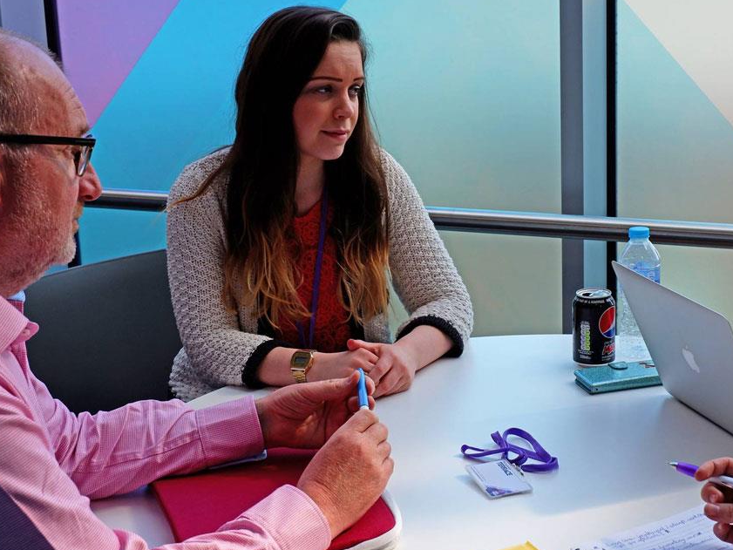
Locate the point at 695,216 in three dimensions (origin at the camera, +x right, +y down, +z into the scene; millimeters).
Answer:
(1427, -253, 3826)

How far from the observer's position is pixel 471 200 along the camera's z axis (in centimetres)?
439

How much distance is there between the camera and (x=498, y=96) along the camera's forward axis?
4160 millimetres

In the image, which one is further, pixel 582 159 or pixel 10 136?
pixel 582 159

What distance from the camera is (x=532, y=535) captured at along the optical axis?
116cm

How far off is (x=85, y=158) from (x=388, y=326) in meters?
1.07

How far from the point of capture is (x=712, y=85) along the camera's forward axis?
365cm

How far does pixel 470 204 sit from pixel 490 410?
291 centimetres

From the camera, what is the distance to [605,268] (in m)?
3.30

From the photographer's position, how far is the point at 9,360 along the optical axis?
47.7 inches

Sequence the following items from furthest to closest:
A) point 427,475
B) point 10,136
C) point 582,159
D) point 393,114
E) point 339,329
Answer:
point 393,114 > point 582,159 > point 339,329 > point 427,475 > point 10,136

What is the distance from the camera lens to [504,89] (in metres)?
4.14

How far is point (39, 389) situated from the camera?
4.60 feet

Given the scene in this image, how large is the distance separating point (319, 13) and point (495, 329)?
271cm

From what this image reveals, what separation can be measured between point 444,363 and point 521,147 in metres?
2.52

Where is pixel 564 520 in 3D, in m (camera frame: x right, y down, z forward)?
(0.26, 0.33, 1.19)

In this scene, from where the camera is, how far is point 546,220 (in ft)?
8.79

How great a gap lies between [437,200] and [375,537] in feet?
11.1

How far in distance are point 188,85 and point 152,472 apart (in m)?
3.52

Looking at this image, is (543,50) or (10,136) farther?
(543,50)

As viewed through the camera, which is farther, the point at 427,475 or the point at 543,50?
the point at 543,50

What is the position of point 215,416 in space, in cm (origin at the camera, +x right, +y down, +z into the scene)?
(-24, 22, 145)

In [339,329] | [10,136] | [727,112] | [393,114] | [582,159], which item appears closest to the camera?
[10,136]
